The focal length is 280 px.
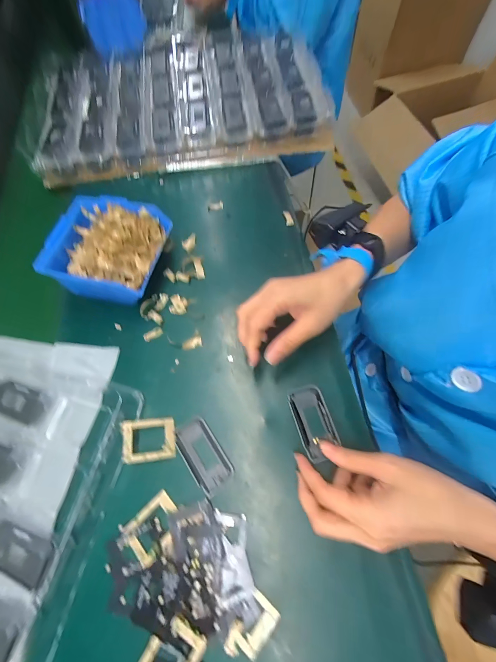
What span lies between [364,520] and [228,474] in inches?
5.26

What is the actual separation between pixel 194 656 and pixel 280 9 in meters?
1.07

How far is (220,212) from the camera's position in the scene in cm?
44.7

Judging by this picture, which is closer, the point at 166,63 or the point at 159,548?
the point at 159,548

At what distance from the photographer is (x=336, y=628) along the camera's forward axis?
24.5 centimetres

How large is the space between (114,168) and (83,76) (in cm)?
23.4

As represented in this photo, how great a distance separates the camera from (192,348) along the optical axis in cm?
35.2

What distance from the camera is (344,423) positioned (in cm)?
31.0

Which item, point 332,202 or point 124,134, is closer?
point 124,134

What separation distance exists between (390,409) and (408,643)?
0.23m

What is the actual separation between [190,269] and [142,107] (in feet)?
1.08

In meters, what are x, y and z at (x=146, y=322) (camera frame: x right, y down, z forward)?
(-0.133, -0.011, 0.369)

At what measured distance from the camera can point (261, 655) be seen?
0.24m

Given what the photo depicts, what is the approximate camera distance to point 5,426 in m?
0.32

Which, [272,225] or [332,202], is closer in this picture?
[272,225]

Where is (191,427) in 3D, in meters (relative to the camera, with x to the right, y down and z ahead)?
(-0.062, 0.106, 0.309)

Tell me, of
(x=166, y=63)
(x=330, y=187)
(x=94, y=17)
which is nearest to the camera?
(x=166, y=63)

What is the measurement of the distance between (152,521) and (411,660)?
0.25 metres

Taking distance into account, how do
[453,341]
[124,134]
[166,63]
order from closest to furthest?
[453,341]
[124,134]
[166,63]

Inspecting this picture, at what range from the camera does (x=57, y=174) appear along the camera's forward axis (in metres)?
0.47

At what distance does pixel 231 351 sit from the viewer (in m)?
0.35

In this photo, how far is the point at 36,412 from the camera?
318 millimetres

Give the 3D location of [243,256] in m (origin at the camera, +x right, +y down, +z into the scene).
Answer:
(-0.007, -0.109, 0.408)
